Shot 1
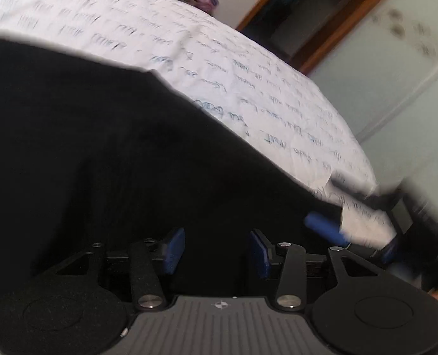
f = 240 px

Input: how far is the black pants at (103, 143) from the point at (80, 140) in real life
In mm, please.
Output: 18 millimetres
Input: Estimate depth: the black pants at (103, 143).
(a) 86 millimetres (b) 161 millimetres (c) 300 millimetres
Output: (b) 161 millimetres
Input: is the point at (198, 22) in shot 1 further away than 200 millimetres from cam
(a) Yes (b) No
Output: (a) Yes
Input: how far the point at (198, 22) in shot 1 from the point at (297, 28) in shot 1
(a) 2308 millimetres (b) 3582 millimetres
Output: (b) 3582 millimetres
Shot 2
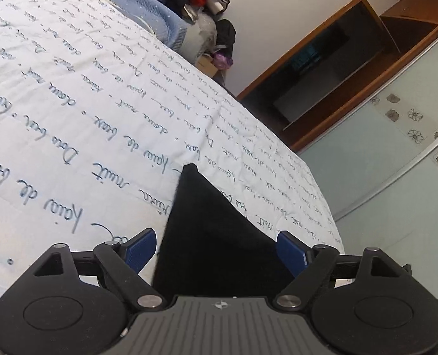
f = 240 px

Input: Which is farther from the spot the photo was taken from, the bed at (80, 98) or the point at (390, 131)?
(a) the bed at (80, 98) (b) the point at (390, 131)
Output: (b) the point at (390, 131)
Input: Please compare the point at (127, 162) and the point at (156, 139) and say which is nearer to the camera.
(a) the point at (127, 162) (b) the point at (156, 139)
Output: (a) the point at (127, 162)
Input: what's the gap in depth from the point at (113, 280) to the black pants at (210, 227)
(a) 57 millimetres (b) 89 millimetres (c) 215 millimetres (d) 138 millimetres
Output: (c) 215 millimetres
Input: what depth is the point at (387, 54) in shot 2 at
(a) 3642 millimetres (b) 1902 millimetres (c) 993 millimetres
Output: (b) 1902 millimetres
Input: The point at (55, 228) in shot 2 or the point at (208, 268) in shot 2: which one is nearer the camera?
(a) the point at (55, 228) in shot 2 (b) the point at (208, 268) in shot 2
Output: (a) the point at (55, 228) in shot 2
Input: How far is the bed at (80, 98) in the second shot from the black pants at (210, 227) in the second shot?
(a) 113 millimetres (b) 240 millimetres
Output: (b) 240 millimetres
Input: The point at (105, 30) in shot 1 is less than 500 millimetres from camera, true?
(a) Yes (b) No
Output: (a) Yes
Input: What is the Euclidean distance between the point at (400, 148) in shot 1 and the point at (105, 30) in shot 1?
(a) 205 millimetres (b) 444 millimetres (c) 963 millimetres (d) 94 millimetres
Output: (c) 963 millimetres
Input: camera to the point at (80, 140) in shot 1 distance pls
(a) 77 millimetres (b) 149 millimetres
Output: (b) 149 millimetres
